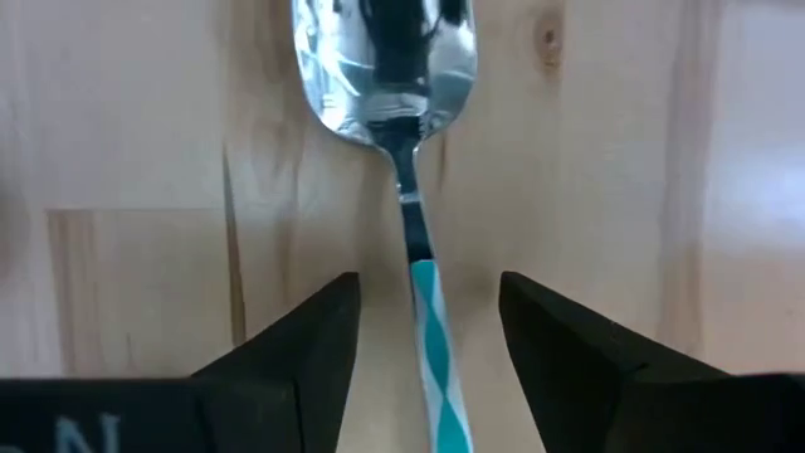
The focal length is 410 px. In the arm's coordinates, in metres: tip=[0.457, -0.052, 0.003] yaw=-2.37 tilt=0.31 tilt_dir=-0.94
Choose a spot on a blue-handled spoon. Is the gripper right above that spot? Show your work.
Blue-handled spoon: at (405, 189)
Going straight down, the gripper lands at: (439, 292)
Gap right in the picture ≈ -0.010 m
Gap up in the picture ≈ 0.027 m
Picture right, in the arm's axes = (cos(yaw), sin(yaw)) = (cos(-2.37), sin(-2.37)) = (-0.717, -0.697)
Picture up, in the arm's axes = (-sin(yaw), cos(yaw)) = (0.697, -0.717)
Move = gap right · picture right + gap up · picture up = -0.010 · (-0.717, -0.697) + 0.027 · (0.697, -0.717) = (0.026, -0.012) m
Goal = tip + move = (0.457, -0.052) + (0.026, -0.012) = (0.483, -0.064) m
Length of the move = √(0.026² + (-0.012)²) = 0.029 m
Lined up (within 0.02 m)? 0.029 ≥ 0.02, so no
